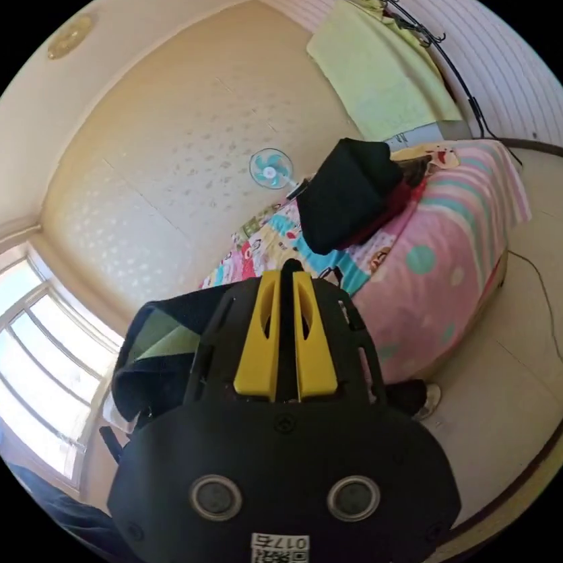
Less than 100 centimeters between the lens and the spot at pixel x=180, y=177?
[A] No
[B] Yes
A
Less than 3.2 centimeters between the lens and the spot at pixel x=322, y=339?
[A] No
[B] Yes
A
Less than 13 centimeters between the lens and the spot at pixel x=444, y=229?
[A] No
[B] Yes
A
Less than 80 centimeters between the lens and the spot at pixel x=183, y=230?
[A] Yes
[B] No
B
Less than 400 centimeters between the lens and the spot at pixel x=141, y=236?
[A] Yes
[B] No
A
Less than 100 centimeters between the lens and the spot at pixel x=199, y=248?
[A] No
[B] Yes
A
